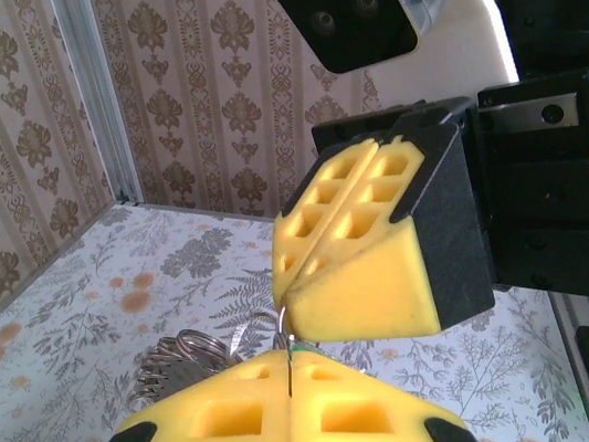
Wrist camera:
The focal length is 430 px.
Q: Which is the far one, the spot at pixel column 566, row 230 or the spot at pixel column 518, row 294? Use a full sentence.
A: As for the spot at pixel column 566, row 230 and the spot at pixel column 518, row 294, the farther away is the spot at pixel column 518, row 294.
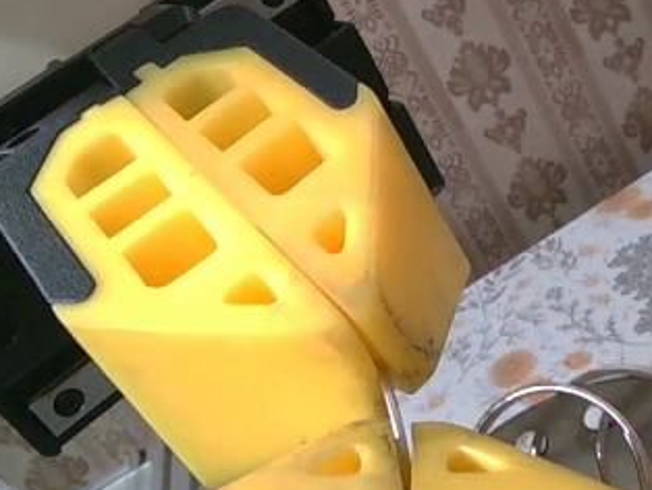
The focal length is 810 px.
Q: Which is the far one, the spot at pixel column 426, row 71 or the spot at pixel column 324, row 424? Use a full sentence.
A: As for the spot at pixel column 426, row 71 and the spot at pixel column 324, row 424, the farther away is the spot at pixel column 426, row 71.
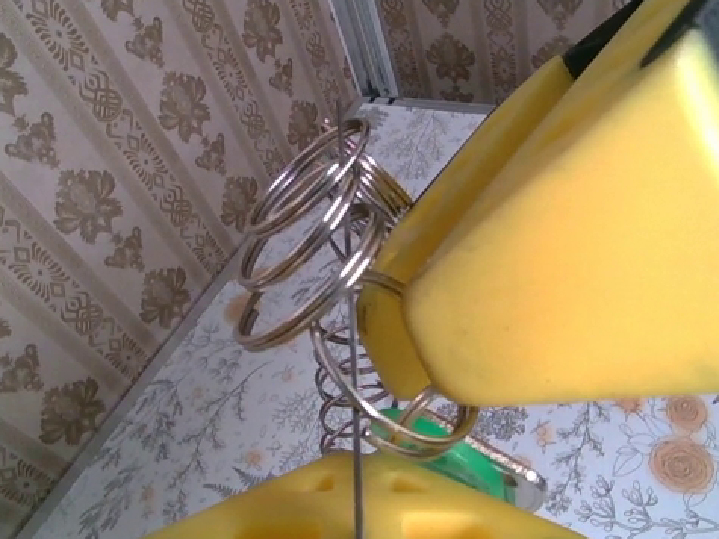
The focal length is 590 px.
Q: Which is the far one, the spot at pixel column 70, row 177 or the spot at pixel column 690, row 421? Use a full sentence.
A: As for the spot at pixel column 70, row 177 and the spot at pixel column 690, row 421, the farther away is the spot at pixel column 70, row 177.
